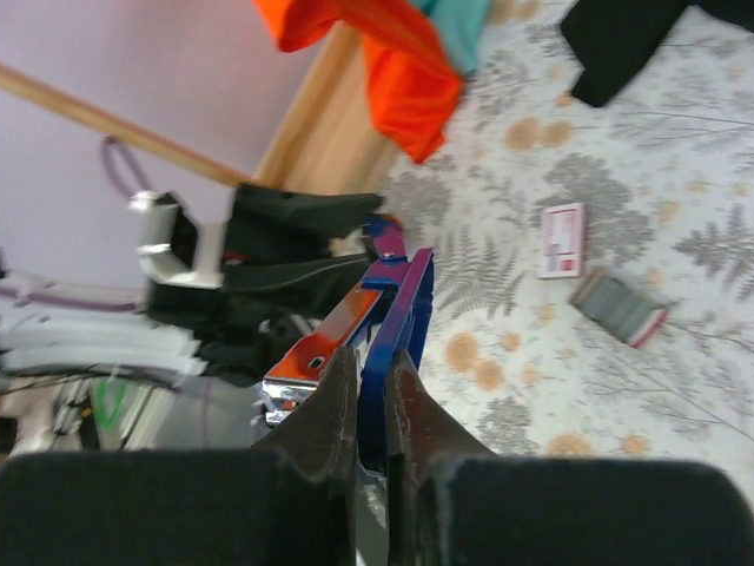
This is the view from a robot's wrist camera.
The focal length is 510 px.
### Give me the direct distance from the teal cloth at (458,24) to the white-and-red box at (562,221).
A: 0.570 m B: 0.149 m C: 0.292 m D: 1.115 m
C

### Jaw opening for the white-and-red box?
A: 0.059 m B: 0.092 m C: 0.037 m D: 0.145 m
C

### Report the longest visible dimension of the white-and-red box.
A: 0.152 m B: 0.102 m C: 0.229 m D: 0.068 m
D

